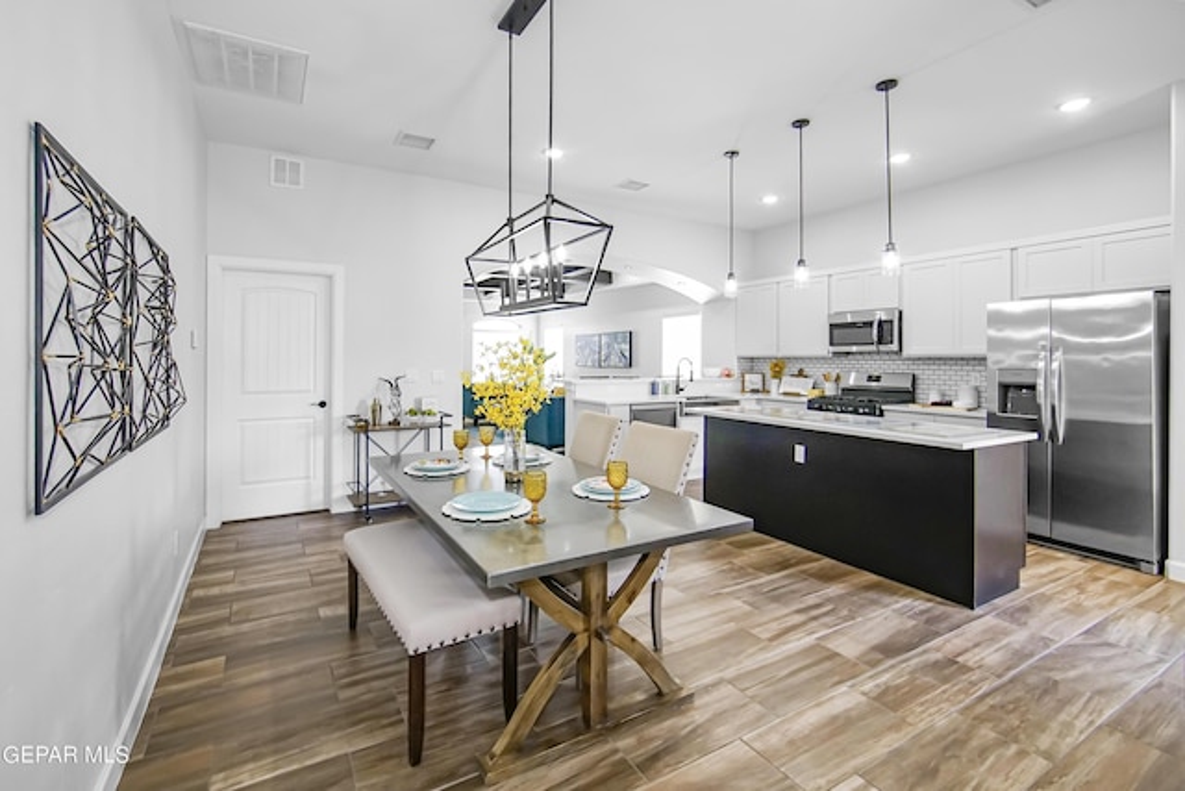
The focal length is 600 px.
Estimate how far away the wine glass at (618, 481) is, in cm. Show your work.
Opposite edges: (617, 459), (617, 509)
Actual size ≈ 18.5 cm
Size in the image = 509 − 459 = 50 px
Distance = focal length × actual size / size in the image = 600 × 18.5 / 50 = 222.0 cm
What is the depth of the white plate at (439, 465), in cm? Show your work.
Opposite edges: (409, 465), (462, 465)
Actual size ≈ 25.3 cm
Size in the image = 462 − 409 = 53 px
Distance = focal length × actual size / size in the image = 600 × 25.3 / 53 = 286.4 cm
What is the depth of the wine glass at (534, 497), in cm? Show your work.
Opposite edges: (534, 470), (534, 524)
Actual size ≈ 19.2 cm
Size in the image = 524 − 470 = 54 px
Distance = focal length × actual size / size in the image = 600 × 19.2 / 54 = 213.3 cm
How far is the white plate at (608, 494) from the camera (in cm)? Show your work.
Opposite edges: (571, 490), (650, 490)
Actual size ≈ 31.3 cm
Size in the image = 650 − 571 = 79 px
Distance = focal length × actual size / size in the image = 600 × 31.3 / 79 = 237.7 cm
